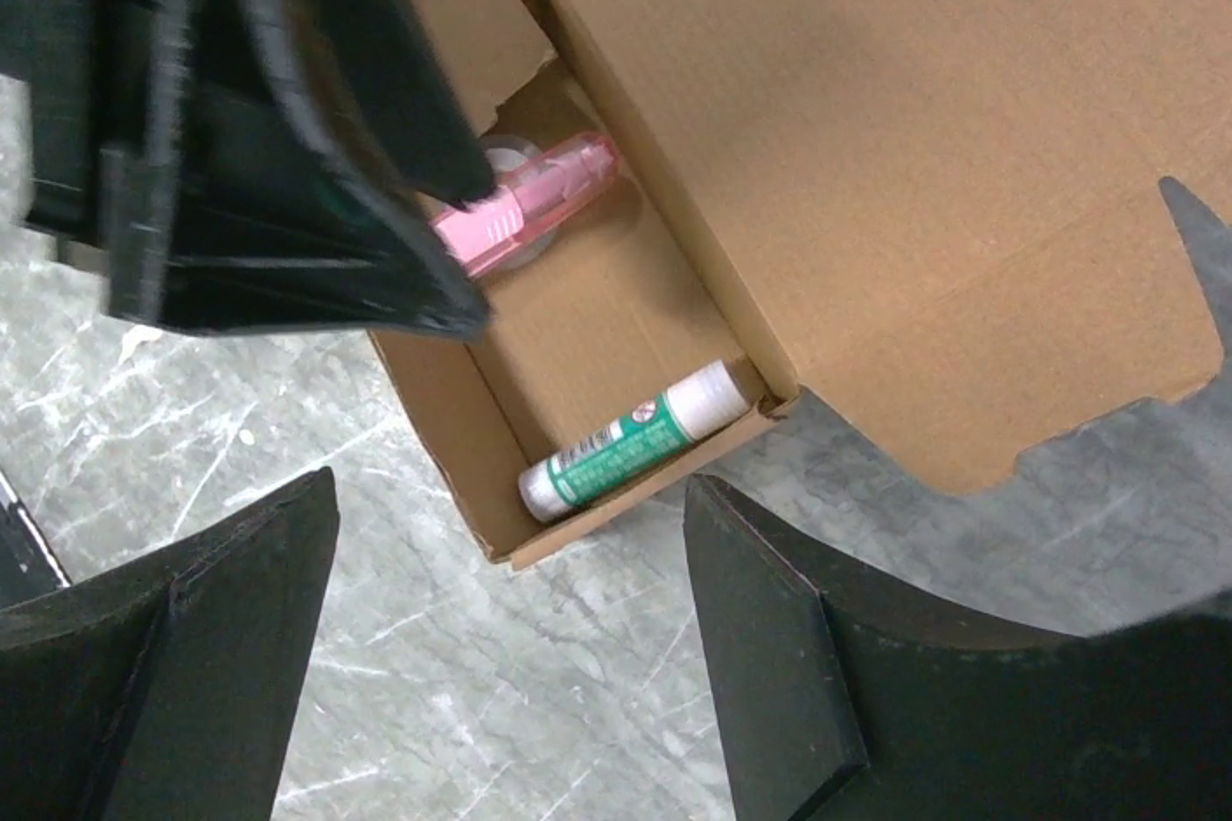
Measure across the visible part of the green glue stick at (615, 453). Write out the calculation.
True size ≈ 8.1 cm
Edge pixels: (527, 504), (736, 384)
Apparent size = √((736 − 527)² + (504 − 384)²) = 241 px
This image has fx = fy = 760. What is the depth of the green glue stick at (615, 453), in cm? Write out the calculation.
Distance = focal length × true size / apparent size = 760 × 8.1 / 241 = 25.5 cm
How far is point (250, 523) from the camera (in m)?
0.112
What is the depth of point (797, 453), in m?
0.249
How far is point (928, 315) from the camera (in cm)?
18.5
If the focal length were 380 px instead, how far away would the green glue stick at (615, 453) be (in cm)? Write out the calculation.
Distance = focal length × true size / apparent size = 380 × 8.1 / 241 = 12.8 cm
